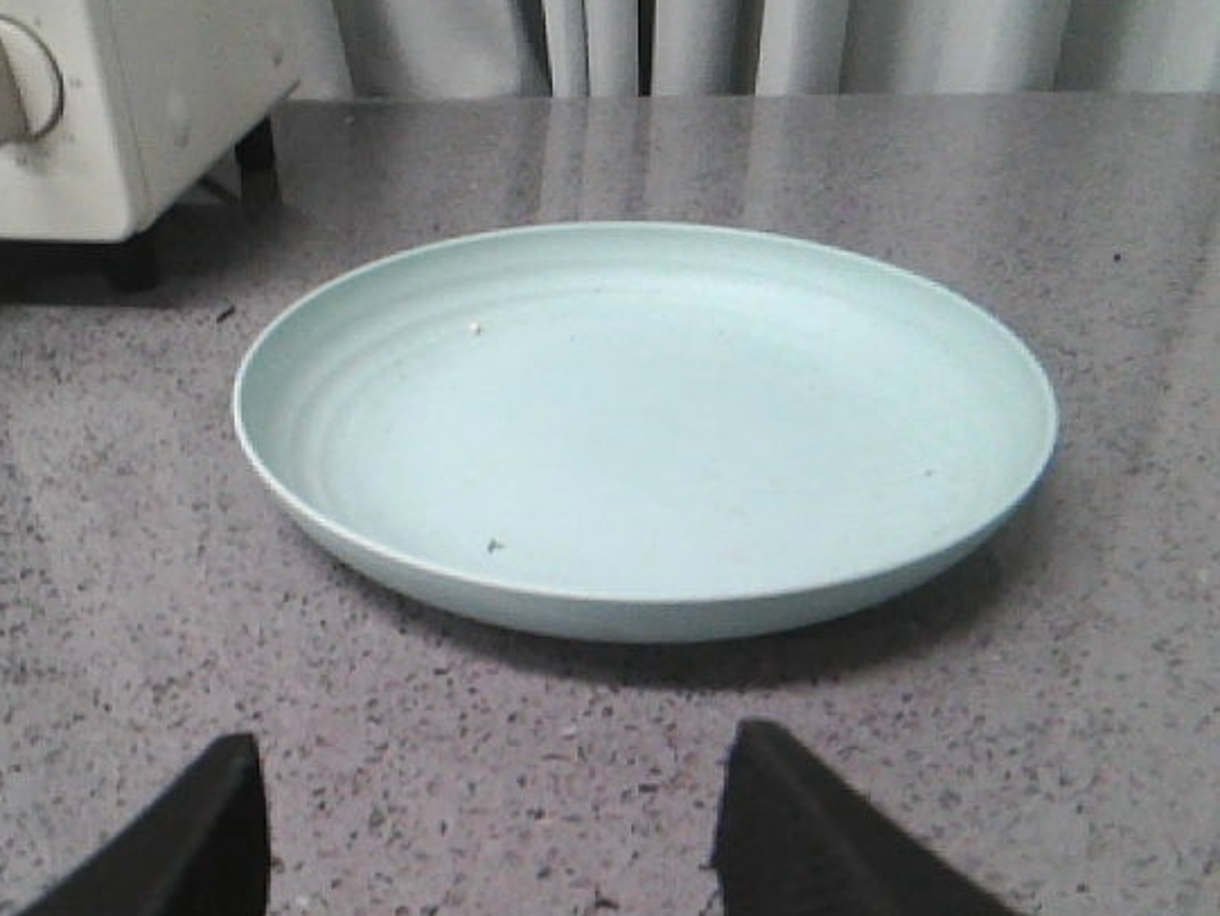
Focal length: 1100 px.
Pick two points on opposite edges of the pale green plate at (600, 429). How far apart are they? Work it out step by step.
Real size ≈ 18.6 cm
Edges: (240, 432), (1054, 432)
Apparent size = 1054 - 240 = 814 px
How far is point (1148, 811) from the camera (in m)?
0.194
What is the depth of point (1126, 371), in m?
0.329
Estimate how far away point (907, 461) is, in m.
0.283
